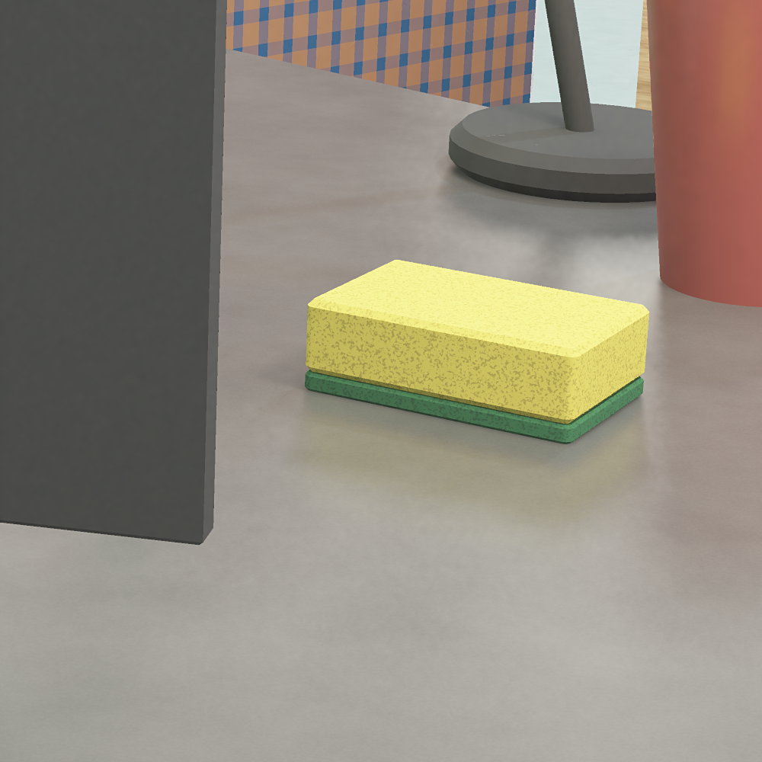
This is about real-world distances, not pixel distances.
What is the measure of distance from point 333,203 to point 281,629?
418 mm

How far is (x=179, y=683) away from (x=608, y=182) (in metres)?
0.485

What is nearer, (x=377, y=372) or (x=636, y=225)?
(x=377, y=372)

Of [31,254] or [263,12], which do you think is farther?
[263,12]

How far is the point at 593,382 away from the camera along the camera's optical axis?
79.4cm

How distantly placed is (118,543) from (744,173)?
1.024 ft

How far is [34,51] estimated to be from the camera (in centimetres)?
48.5

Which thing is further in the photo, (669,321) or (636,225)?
(636,225)

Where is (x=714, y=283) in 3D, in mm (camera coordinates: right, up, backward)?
(117, 34, -935)

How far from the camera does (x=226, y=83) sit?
1251 millimetres

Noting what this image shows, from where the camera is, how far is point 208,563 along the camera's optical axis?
2.256 feet

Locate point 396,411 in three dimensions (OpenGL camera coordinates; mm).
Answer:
(5, -9, -810)

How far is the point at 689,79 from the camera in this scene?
35.93 inches

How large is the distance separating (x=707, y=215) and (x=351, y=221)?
15.7 centimetres

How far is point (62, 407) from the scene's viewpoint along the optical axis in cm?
50.5

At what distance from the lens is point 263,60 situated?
130.6 centimetres

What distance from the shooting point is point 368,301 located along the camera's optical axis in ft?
2.678
